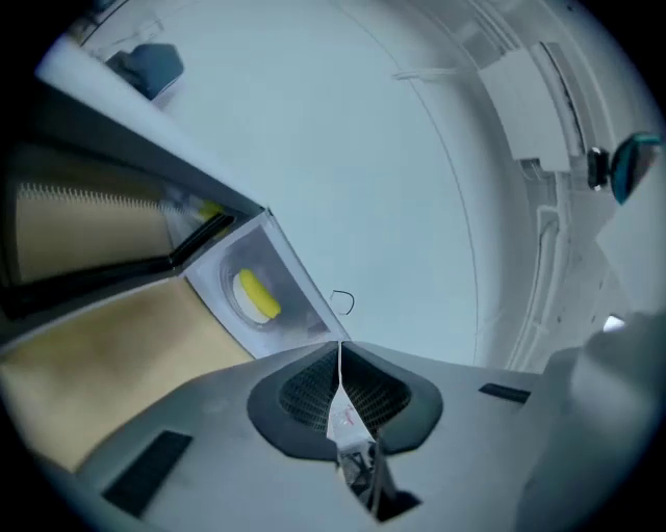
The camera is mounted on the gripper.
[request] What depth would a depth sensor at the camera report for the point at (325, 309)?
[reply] Roughly 31.2 centimeters.
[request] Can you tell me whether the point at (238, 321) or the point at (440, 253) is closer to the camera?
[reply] The point at (238, 321).
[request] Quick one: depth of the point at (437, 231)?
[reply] Roughly 92.1 centimeters.
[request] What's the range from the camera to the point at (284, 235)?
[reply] Roughly 26.5 centimeters.
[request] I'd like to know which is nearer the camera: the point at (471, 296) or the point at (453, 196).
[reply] The point at (453, 196).
